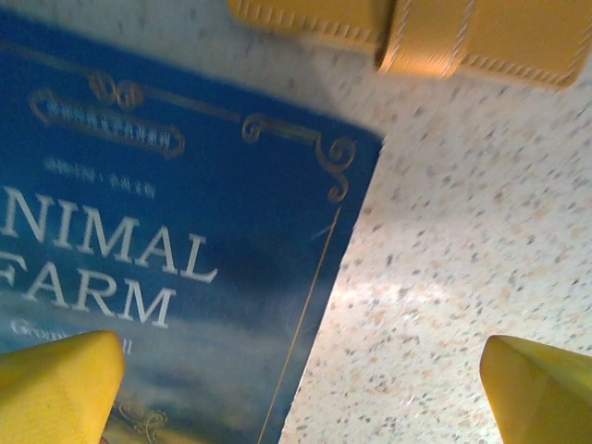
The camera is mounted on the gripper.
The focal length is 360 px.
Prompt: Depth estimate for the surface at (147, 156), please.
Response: Close to 3.8 inches.

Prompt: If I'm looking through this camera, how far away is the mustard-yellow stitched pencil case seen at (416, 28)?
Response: I'd estimate 3.8 inches.

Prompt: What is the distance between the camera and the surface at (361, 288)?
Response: It's roughly 5.3 inches from the lens.

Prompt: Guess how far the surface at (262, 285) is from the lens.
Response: That's 4.4 inches.

